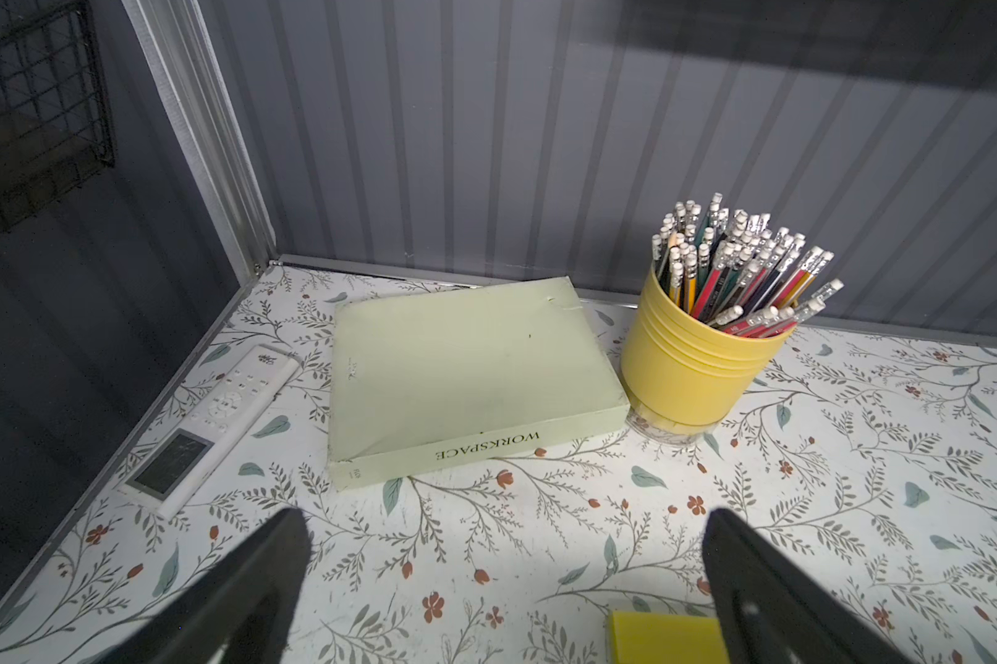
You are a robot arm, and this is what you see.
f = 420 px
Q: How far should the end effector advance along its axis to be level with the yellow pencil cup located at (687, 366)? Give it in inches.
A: I'd say 8.3 in.
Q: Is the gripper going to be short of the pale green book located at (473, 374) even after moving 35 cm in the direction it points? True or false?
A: false
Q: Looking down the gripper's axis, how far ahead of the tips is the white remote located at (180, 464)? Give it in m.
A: Looks like 0.184 m.
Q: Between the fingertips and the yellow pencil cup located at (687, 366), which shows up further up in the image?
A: In the image, the yellow pencil cup located at (687, 366) appears further up.
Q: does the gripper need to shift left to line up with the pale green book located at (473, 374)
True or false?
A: true
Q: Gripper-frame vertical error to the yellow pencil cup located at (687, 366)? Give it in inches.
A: It's 4.5 in down.
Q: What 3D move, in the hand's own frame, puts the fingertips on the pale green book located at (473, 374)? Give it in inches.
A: You'd move 1.1 in left, 6.3 in down and 10.4 in forward.
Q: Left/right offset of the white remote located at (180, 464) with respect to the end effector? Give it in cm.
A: Should be 26.8 cm left.
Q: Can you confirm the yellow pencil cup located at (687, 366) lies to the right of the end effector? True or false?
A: true
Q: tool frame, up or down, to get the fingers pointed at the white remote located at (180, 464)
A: For pointing at the white remote located at (180, 464), the required vertical shift in the tool frame is down.
